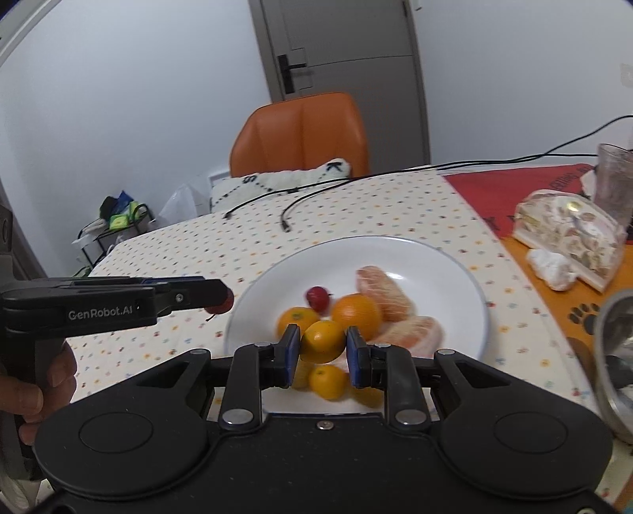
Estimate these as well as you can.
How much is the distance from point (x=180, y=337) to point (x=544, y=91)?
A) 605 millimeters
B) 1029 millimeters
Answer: B) 1029 millimeters
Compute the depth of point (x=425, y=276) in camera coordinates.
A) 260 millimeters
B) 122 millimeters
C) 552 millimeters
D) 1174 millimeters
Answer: A) 260 millimeters
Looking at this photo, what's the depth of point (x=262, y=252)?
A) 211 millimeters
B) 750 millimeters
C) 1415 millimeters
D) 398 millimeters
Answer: D) 398 millimeters
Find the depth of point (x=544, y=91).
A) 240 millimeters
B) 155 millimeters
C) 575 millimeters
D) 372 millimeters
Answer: C) 575 millimeters
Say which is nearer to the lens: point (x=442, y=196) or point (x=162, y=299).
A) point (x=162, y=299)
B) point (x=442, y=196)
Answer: A) point (x=162, y=299)
